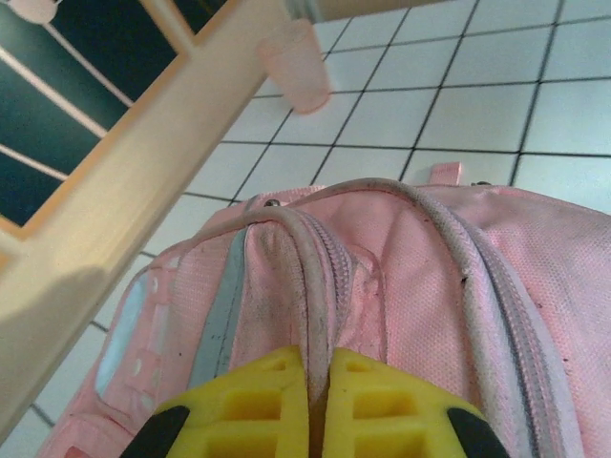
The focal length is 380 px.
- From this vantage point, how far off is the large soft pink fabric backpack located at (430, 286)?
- 99 mm.
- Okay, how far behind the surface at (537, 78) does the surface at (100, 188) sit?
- 86 mm.
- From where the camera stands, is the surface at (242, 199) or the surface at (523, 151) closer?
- The surface at (523, 151).
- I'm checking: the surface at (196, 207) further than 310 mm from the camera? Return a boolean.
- True
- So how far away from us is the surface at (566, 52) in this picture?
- 391 mm.
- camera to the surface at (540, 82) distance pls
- 383 mm.
